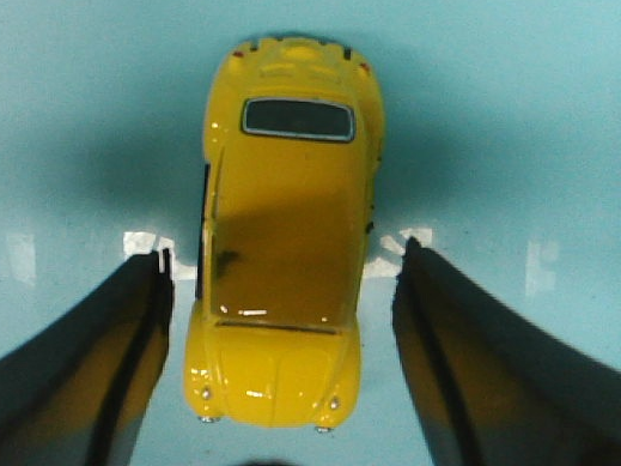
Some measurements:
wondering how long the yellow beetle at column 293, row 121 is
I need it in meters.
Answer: 0.097 meters
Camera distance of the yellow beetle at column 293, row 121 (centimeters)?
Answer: 13.8 centimeters
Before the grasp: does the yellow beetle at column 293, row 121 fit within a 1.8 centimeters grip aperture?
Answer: no
